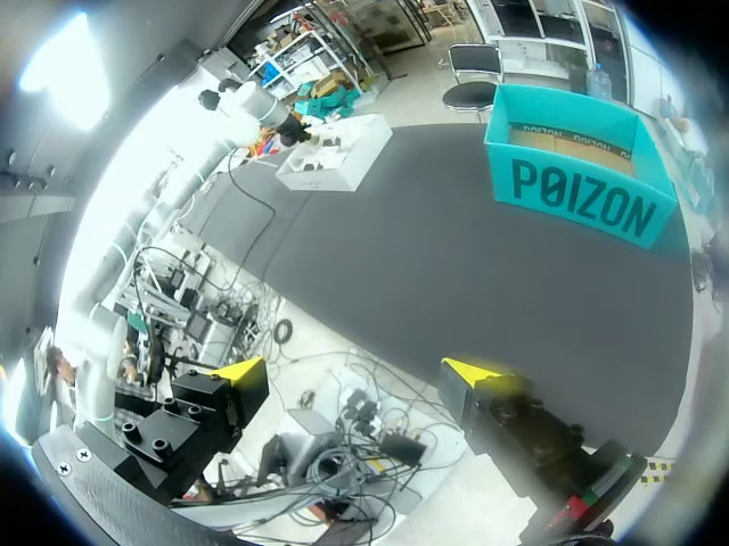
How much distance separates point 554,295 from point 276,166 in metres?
1.321

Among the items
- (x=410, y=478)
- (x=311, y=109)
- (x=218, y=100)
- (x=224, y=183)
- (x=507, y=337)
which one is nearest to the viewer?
(x=507, y=337)

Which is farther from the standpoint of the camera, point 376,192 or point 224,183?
point 224,183

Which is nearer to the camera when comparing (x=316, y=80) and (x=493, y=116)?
(x=493, y=116)

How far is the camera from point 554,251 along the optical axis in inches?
13.27

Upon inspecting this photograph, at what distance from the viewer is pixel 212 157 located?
0.594 metres

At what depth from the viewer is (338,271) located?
59.8 centimetres

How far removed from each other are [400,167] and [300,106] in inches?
127.80

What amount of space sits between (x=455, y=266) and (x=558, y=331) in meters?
0.240

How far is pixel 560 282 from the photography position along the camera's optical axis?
0.313 metres

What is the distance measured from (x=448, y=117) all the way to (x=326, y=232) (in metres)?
2.044

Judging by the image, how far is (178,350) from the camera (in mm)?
2785

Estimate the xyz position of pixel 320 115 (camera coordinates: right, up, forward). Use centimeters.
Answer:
(-51.8, 231.1, 288.7)

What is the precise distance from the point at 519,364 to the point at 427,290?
0.228 meters

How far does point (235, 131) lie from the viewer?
576 millimetres

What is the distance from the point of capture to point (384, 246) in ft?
1.818

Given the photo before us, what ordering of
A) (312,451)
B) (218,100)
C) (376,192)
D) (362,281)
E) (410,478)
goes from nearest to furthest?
(362,281) < (376,192) < (410,478) < (312,451) < (218,100)

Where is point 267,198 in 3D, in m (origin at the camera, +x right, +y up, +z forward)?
(-0.421, 0.363, 1.037)

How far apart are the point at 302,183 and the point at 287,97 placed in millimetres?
4439

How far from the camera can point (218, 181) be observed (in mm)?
1991

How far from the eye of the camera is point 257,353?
1.778m

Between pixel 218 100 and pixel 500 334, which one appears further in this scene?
pixel 218 100

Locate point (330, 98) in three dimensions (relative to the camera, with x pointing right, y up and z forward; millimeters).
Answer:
(-366, 2526, 2734)
